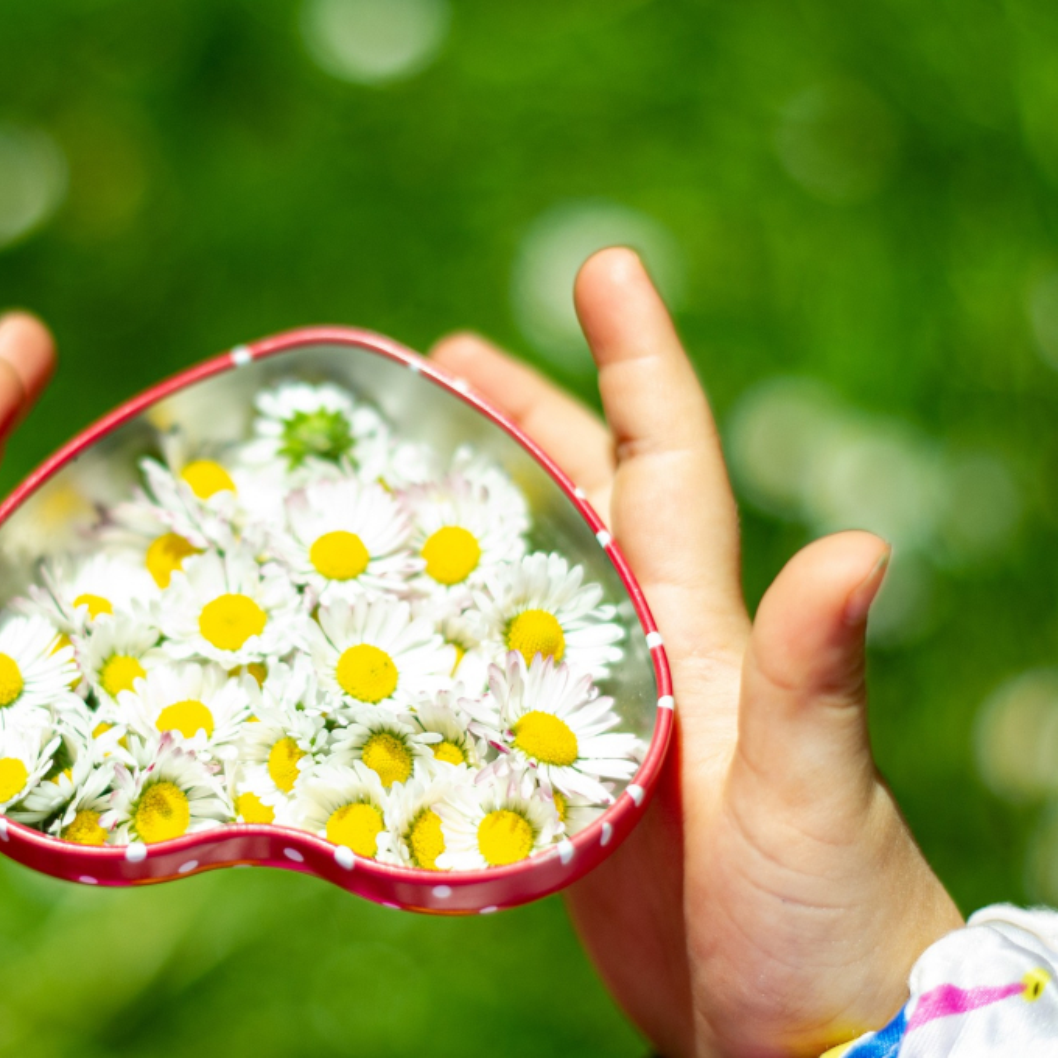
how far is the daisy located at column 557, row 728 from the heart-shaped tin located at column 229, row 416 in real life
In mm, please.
Roughly 77 mm in a straight line.
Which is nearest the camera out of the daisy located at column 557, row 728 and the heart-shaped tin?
That's the daisy.
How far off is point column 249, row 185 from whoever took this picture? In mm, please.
Point column 249, row 185 sits about 412 mm away.
